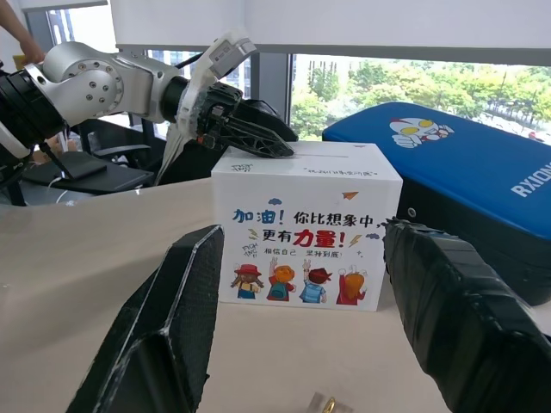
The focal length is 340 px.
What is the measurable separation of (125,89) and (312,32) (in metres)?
0.69

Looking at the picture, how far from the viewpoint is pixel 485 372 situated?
6.1 centimetres

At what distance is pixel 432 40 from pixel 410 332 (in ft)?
2.49

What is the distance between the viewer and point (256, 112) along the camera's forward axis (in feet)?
1.14

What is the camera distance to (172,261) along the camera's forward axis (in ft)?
0.25

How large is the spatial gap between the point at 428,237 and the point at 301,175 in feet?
0.71

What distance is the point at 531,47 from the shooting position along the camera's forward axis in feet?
1.89

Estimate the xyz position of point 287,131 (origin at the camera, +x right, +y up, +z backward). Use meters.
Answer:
(0.021, 0.085, -0.369)

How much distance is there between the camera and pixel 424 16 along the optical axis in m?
0.68

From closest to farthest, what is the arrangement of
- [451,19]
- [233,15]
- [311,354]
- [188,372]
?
1. [188,372]
2. [311,354]
3. [451,19]
4. [233,15]

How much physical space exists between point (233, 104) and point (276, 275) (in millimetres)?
171

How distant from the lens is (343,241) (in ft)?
1.02

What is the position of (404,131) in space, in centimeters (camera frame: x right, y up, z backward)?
(19.0, 10.9, -47.2)

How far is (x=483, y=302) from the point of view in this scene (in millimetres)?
62

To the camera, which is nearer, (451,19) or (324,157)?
(324,157)

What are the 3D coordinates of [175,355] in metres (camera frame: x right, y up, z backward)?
(-0.017, -0.026, -0.061)

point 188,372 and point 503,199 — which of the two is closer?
point 188,372

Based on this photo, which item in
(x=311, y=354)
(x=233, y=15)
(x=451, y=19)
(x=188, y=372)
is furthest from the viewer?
(x=233, y=15)

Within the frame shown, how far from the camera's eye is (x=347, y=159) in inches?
13.10

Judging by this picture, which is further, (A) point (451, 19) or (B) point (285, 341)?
(A) point (451, 19)

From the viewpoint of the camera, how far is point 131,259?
1.358ft

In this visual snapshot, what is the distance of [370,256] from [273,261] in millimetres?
90

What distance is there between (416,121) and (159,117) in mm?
353
